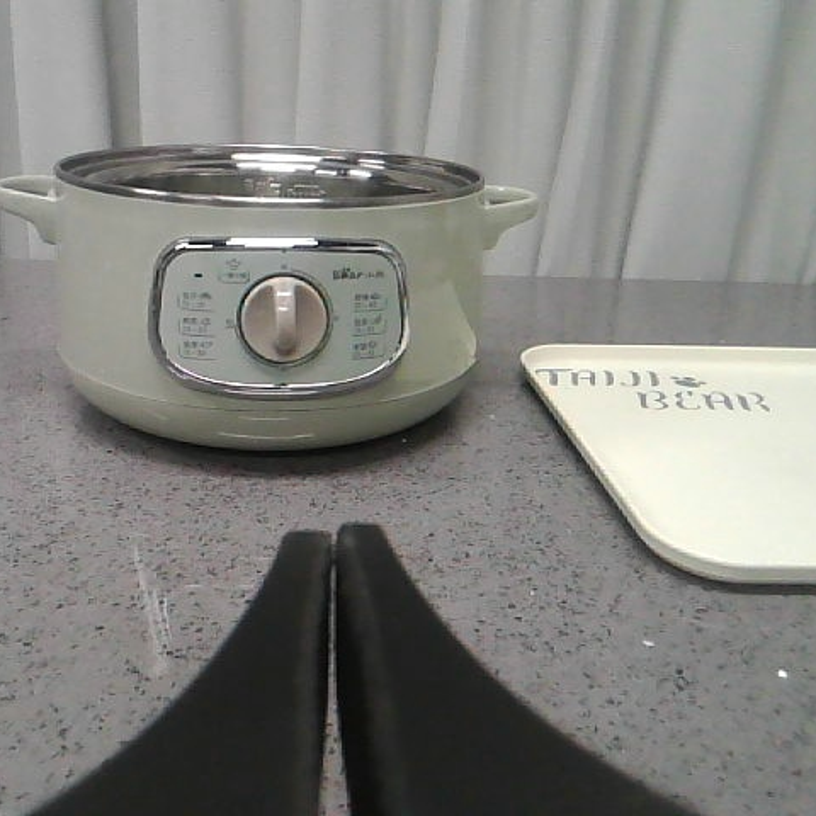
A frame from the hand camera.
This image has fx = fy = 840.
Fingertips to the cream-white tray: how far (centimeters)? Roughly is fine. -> 38 cm.
